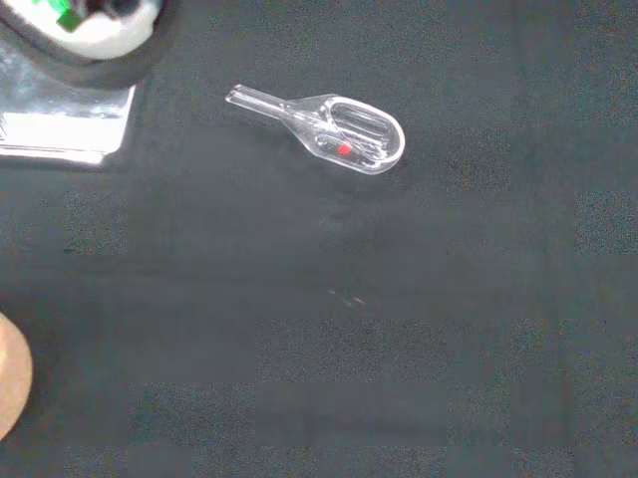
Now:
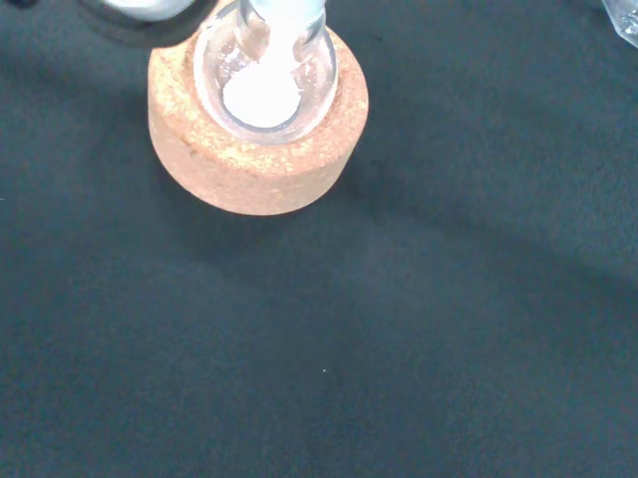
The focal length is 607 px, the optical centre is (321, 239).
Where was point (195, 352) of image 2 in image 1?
out of view
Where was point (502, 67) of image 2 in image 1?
[191, 238]
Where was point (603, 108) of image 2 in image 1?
[294, 245]
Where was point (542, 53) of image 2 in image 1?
[232, 209]
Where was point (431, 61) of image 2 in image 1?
[118, 258]
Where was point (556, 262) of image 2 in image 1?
[237, 427]
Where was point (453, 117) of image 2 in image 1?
[138, 308]
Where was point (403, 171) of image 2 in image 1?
[85, 383]
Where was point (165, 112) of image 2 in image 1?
out of view
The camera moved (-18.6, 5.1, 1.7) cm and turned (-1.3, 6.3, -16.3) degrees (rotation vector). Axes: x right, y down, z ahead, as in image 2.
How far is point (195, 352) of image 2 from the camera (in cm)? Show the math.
In image 1: out of view, so can't triangulate
Estimated depth ≈ 19.8 cm
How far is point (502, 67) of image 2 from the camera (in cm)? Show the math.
In image 1: (191, 238)
Lens distortion: small
Corrected for the turn = (191, 238) rotated by (1.3, -6.3, 16.3) degrees = (128, 177)
Disparity in x = 128 - 502 = -374 px
Pixels from centre = 128 - 321 = -193 px
Depth = (focal length × move right - pixels from centre × move ahead) / disparity = (607 × (-18.6) - (-193) × 1.7) / (-374) = (-11290.2 - (-328.1)) / (-374) = -10962.1 / (-374) = 29.3 cm
